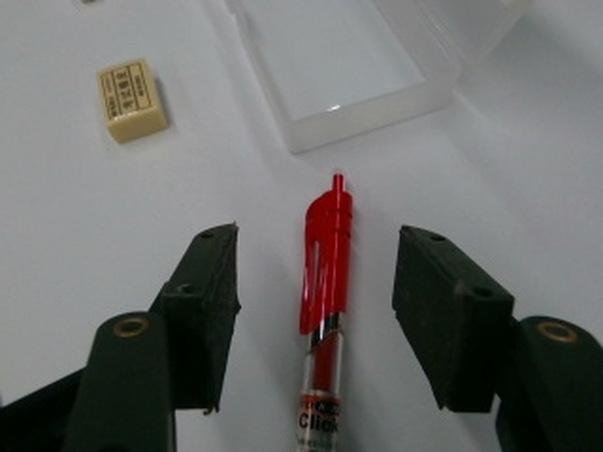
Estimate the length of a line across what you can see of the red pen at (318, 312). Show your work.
Actual size ≈ 1.4 cm
Edges: (300, 311), (343, 314)
Apparent size = sqrt((343 - 300)^2 + (314 - 311)^2) = 43 px
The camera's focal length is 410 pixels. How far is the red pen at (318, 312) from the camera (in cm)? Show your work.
Distance from the camera = focal length * actual size / apparent size = 410 * 1.4 / 43 = 13.3 cm
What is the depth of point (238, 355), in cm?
13.1
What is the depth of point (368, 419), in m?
0.120
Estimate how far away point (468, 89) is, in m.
0.171
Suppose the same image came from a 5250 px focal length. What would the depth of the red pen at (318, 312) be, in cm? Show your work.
Distance from the camera = focal length * actual size / apparent size = 5250 * 1.4 / 43 = 170.9 cm
